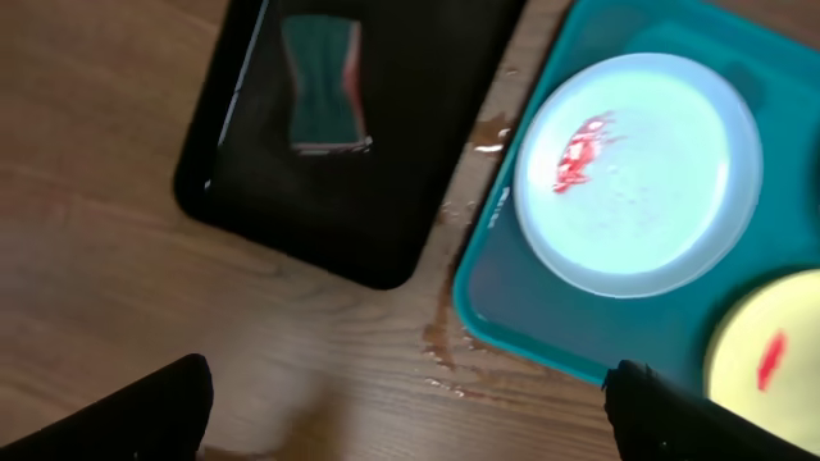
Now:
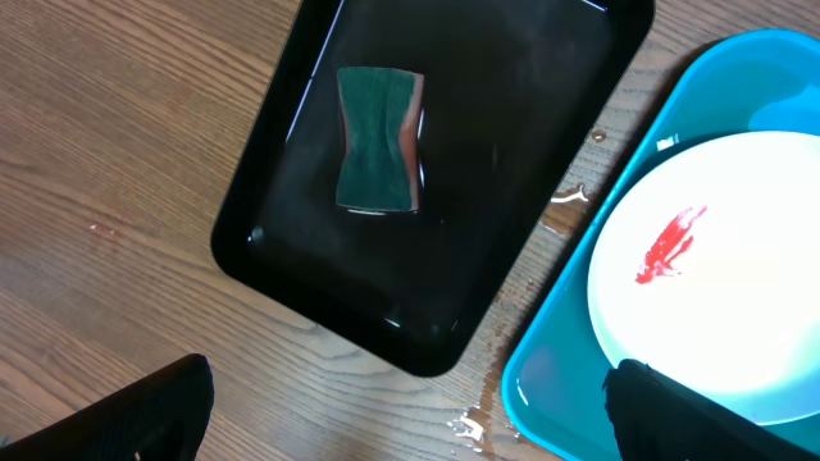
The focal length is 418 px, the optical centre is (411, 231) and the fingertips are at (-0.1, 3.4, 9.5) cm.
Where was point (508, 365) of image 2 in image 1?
[456, 277]
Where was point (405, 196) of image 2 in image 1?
[353, 131]
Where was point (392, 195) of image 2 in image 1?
[342, 130]
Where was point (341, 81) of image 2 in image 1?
[286, 29]
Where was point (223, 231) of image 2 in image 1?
[183, 179]
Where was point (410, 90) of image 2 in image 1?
[349, 35]
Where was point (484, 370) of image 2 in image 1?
[436, 288]
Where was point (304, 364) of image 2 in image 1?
[272, 308]
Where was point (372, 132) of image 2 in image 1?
[318, 76]
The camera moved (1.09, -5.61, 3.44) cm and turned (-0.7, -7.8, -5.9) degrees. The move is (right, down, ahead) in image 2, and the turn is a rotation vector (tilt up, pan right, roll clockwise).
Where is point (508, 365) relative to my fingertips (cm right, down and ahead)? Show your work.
In image 1: (456, 277)
Lens distortion: small
Corrected for the turn = (456, 277) rotated by (0.7, 7.8, 5.9) degrees = (510, 280)
Disparity in y = 280 - 365 = -85 px
Pixels from centre = 280 - 231 = 49 px
Depth = (focal length * move down - pixels from centre * move ahead) / disparity = (418 * (-5.61) - 49 * 3.44) / (-85) = (-2344.98 - 168.56) / (-85) = -2513.54 / (-85) = 29.6 cm
Right of the camera = (x - centre x) * depth / focal length = (508 - 411) * 29.6 / 418 = 6.9 cm
Down from the camera = (y - centre y) * depth / focal length = (365 - 231) * 29.6 / 418 = 9.5 cm
Offset = (right, down, depth) - fingertips = (6.9, 9.5, 29.6) - (-0.1, 3.4, 9.5) = (7.0, 6.1, 20.1) cm
Would closing now pinch that exact spot? no
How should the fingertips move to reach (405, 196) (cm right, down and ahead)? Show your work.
In image 1: (353, 131)
Lens distortion: small
Corrected for the turn = (353, 131) rotated by (0.7, 7.8, 5.9) degrees = (421, 124)
Disparity in y = 124 - 196 = -72 px
Pixels from centre = 124 - 231 = -107 px
Depth = (focal length * move down - pixels from centre * move ahead) / disparity = (418 * (-5.61) - (-107) * 3.44) / (-72) = (-2344.98 - (-368.08)) / (-72) = -1976.9 / (-72) = 27.5 cm
Right of the camera = (x - centre x) * depth / focal length = (405 - 411) * 27.5 / 418 = -0.4 cm
Down from the camera = (y - centre y) * depth / focal length = (196 - 231) * 27.5 / 418 = -2.3 cm
Offset = (right, down, depth) - fingertips = (-0.4, -2.3, 27.5) - (-0.1, 3.4, 9.5) = (-0.3, -5.7, 18.0) cm
Would closing now pinch that exact spot? no
